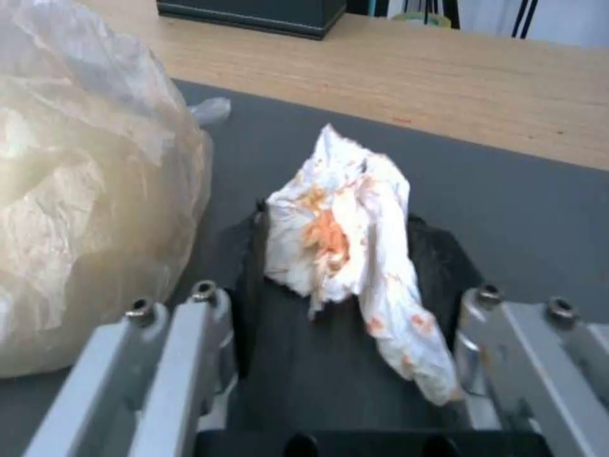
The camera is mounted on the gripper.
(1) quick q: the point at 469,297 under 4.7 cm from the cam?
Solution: No
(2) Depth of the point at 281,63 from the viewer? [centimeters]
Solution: Estimated at 26.5 cm.
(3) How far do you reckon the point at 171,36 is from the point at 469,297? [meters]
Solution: Somewhere around 0.324 m.
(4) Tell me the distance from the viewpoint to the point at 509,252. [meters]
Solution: It's 0.126 m away.
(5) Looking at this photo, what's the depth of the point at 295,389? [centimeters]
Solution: 9.3 cm, roughly.
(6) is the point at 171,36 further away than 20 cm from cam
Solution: Yes
